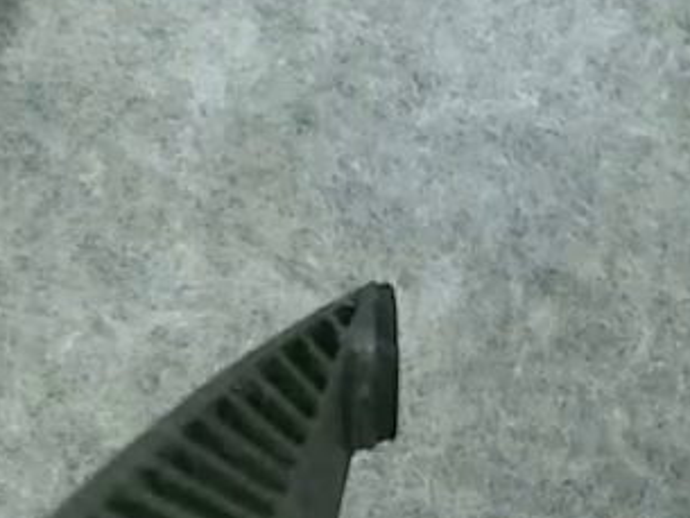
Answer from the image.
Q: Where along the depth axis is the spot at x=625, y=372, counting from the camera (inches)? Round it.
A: About 9 inches from the camera.
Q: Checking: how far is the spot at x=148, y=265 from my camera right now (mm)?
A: It's about 210 millimetres away.
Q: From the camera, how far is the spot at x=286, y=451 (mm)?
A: The camera is 101 millimetres from the spot at x=286, y=451.
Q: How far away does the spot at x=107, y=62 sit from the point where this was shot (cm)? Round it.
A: Depth: 21 centimetres.
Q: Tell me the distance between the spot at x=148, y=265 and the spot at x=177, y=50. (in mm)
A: 44 millimetres or so.
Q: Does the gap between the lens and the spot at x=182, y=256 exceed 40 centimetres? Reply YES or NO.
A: NO.
